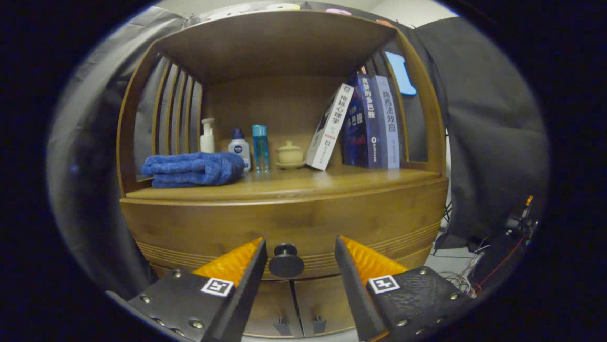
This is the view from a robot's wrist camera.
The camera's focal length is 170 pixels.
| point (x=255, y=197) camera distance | 8 inches. |
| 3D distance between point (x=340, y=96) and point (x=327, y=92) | 8 inches. |
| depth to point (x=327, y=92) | 21 inches. |
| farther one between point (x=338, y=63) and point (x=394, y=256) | Point (x=338, y=63). |
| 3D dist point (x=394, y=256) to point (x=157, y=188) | 17 inches. |
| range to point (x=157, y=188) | 9 inches. |
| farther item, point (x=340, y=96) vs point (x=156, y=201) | Point (x=340, y=96). |
